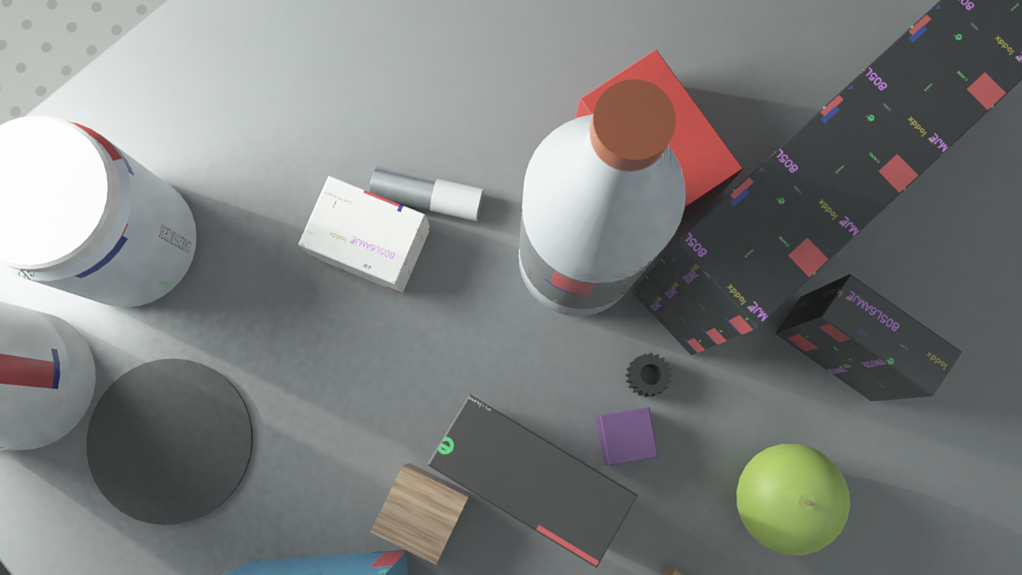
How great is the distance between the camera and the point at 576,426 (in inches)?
25.94

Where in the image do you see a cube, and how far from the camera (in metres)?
(420, 512), 0.609 metres

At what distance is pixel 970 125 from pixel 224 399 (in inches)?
17.89

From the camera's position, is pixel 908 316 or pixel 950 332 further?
pixel 950 332

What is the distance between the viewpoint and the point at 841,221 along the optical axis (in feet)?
1.628

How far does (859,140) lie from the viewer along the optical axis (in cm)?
50.2

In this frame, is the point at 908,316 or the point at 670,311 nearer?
the point at 908,316

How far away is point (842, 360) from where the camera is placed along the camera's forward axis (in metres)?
0.621

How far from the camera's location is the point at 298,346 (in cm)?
66.5

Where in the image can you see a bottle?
(601, 201)

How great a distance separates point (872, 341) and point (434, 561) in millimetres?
276

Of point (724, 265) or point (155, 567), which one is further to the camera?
point (155, 567)

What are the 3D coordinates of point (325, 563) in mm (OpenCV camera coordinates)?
(-107, 160, 603)

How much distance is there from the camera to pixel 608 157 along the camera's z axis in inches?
15.04

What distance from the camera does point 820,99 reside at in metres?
0.689

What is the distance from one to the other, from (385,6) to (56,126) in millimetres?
242

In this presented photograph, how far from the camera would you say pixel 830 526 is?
23.52 inches

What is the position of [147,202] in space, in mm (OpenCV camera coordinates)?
(-201, -47, 577)

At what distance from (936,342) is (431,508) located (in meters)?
0.298
